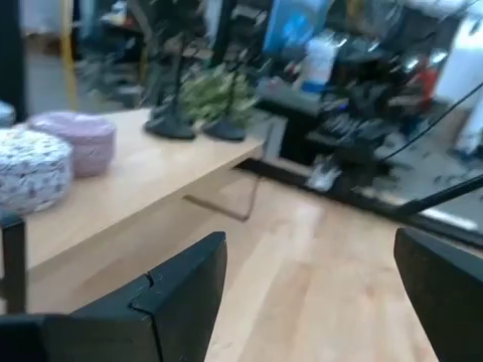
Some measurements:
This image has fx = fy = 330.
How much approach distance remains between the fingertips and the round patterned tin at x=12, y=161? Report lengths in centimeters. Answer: About 7.8 centimeters, forward only.
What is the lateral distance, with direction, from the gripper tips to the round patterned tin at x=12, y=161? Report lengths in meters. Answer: About 0.160 meters left.
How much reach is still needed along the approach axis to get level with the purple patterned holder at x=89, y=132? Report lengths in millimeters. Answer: The purple patterned holder at x=89, y=132: 156 millimeters.
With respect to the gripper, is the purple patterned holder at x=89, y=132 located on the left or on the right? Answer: The answer is left.
